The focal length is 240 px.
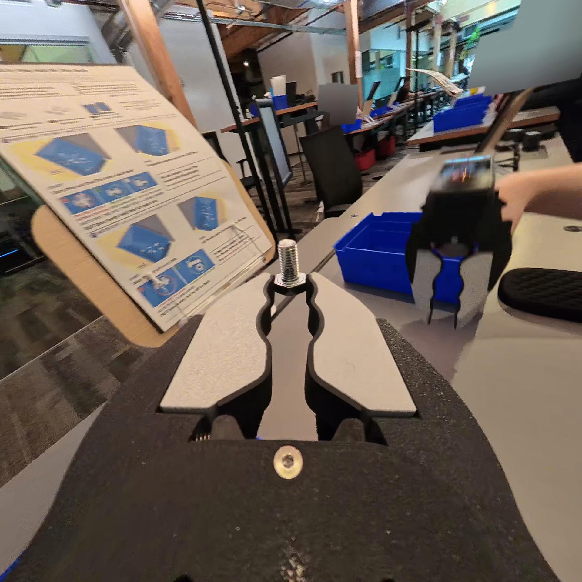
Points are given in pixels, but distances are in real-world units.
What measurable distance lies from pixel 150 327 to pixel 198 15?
6.031 metres

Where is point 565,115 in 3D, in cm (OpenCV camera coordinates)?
(161.5, -103.3, 143.8)

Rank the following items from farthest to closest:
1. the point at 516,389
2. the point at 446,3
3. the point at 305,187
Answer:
1. the point at 446,3
2. the point at 305,187
3. the point at 516,389

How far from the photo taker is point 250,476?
47mm

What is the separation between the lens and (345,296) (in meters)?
0.108

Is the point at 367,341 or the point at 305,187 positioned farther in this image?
the point at 305,187

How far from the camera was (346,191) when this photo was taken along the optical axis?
1.590 m

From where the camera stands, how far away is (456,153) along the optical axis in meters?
1.458

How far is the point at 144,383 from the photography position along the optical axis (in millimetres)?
68

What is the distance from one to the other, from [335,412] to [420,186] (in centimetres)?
134.8

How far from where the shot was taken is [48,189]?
0.307 m

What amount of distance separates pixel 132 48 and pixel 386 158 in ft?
14.697

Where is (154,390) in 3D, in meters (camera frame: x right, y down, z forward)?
(-0.037, 0.027, 0.067)

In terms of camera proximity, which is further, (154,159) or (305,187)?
(305,187)

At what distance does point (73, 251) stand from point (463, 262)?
1.537 ft

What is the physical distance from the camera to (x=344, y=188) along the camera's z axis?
158.4 cm

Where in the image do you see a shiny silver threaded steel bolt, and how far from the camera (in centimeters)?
(288, 263), 12.1 centimeters

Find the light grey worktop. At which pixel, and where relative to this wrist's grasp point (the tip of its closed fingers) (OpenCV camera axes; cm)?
[503, 393], offset (28.2, 14.4, 17.8)

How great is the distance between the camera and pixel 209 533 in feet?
0.133

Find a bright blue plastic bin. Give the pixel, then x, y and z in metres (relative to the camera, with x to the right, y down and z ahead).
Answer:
[371,252], at (0.167, -0.081, 0.505)
